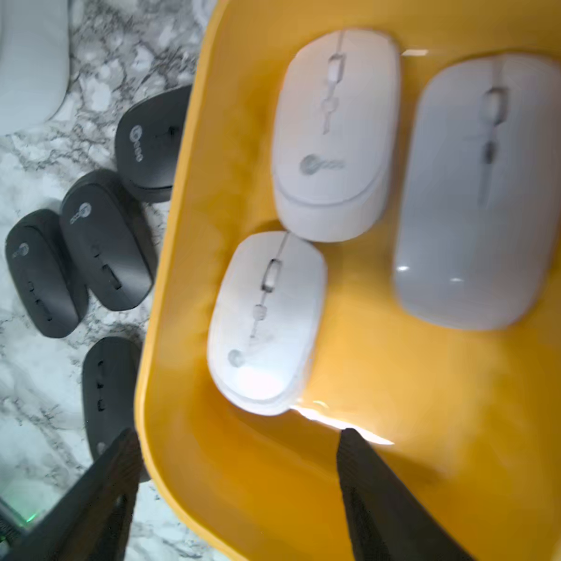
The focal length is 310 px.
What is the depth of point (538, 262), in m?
0.129
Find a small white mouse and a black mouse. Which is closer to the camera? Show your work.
Small white mouse: at (269, 302), depth ≈ 16.6 cm
Black mouse: at (48, 281), depth ≈ 24.0 cm
Depths: 16.6 < 24.0
Closer to the camera: small white mouse
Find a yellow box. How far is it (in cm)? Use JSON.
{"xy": [507, 413], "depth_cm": 14.1}
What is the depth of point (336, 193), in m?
0.151
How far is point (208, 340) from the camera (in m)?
0.183
